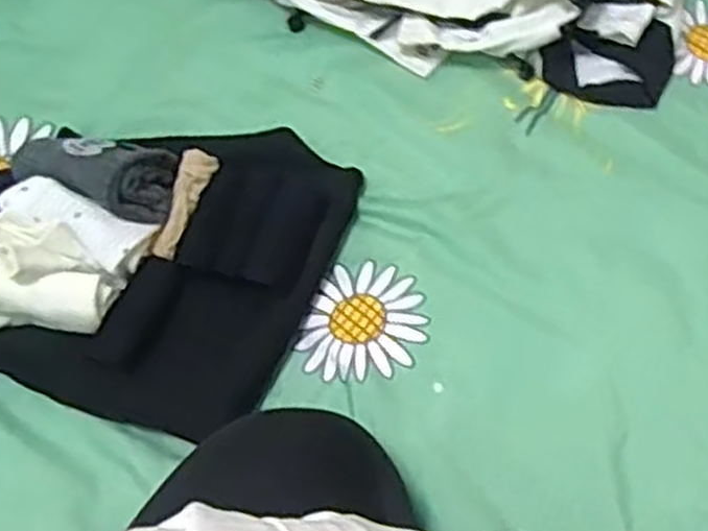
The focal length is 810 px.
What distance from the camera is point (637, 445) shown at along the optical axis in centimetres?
49.1

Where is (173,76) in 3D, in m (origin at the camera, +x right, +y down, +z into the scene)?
(-0.131, -0.148, 0.695)

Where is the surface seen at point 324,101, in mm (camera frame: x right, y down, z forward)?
(-17, -129, 669)

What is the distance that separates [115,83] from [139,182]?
155 millimetres

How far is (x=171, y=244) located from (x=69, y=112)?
175mm

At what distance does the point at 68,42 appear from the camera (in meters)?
0.715

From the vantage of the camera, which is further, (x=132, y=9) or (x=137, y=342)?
(x=132, y=9)

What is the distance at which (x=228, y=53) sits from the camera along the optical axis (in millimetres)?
696

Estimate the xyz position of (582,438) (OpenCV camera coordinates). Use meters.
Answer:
(0.147, 0.112, 0.501)

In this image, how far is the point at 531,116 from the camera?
62.2 centimetres

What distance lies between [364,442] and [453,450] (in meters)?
0.068

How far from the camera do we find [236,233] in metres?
0.576

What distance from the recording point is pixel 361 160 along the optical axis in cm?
63.1

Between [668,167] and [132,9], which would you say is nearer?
[668,167]

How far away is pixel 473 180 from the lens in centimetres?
59.6

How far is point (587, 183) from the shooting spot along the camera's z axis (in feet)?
1.900

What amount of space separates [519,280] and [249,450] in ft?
0.697

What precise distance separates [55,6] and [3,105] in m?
0.097

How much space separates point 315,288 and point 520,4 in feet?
0.895

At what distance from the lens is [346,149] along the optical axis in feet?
2.092
